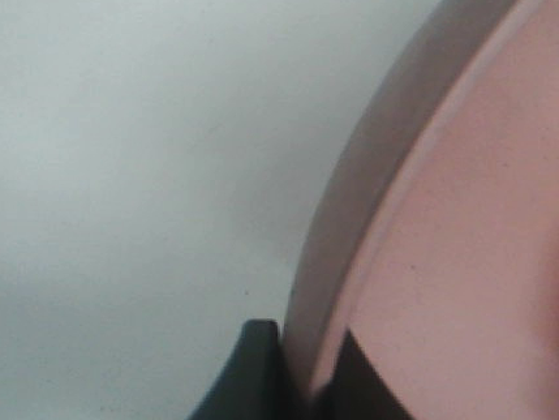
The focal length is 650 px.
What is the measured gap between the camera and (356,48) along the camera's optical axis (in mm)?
235

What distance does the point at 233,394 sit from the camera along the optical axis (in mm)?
89

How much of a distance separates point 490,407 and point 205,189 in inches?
4.87

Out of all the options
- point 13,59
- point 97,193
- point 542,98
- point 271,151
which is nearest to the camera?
point 542,98

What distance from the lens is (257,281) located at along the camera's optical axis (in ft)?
0.82

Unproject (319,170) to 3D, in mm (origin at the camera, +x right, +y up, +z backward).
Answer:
(15, 15, -245)

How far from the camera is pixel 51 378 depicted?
0.22m

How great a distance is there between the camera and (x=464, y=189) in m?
0.11

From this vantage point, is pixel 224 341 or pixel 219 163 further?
pixel 224 341

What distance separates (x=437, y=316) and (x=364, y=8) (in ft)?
0.47

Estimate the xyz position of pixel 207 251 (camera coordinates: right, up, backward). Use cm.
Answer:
(-2.6, -1.5, -23.4)

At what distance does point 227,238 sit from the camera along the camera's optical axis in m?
0.24

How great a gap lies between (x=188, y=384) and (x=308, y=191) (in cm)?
8.6

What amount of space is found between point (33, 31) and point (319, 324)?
0.14 meters

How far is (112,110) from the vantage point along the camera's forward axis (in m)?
0.20

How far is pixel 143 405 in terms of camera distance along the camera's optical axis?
0.798ft

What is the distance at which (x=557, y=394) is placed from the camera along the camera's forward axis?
0.464 feet

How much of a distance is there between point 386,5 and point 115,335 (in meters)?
0.15

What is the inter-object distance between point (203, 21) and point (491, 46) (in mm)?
147

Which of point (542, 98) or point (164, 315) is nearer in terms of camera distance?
point (542, 98)

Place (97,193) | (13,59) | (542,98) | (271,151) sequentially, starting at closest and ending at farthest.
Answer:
(542,98)
(13,59)
(97,193)
(271,151)

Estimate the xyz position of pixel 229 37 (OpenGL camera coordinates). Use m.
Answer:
(-0.016, 0.056, -0.211)

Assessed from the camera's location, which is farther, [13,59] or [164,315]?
[164,315]
